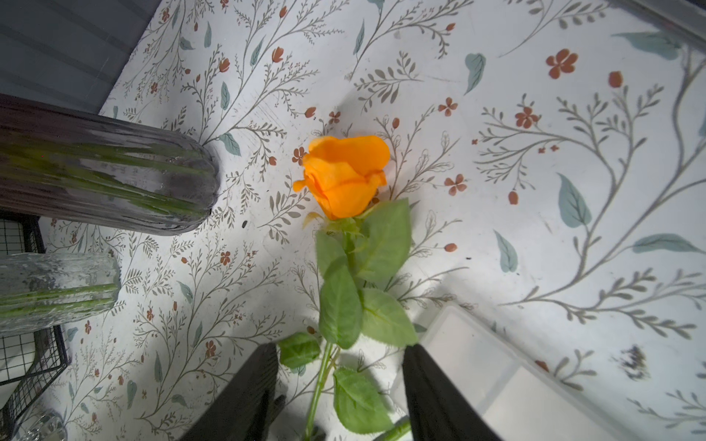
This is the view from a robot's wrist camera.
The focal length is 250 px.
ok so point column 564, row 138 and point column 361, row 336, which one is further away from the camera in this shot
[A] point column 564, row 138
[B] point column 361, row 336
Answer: B
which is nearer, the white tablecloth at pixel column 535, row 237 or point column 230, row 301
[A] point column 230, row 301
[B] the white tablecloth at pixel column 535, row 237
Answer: B
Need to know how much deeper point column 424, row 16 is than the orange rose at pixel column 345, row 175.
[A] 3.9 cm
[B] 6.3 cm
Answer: A
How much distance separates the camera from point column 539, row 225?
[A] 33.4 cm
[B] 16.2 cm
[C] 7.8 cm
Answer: B
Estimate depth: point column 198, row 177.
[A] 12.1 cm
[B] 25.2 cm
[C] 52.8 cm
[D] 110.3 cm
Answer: B
